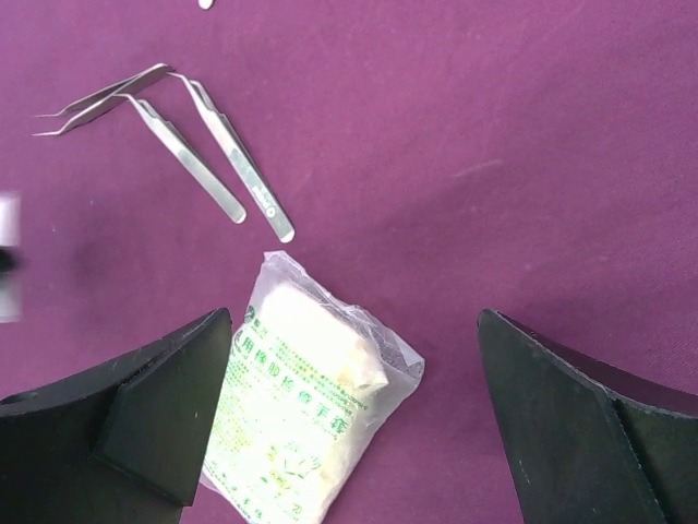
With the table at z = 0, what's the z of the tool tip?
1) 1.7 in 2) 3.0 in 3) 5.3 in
1
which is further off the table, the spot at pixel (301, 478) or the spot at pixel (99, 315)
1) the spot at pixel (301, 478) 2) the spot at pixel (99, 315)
1
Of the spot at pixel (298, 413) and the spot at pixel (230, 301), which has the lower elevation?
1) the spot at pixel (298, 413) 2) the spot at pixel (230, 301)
2
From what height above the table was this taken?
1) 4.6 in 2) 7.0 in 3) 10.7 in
2
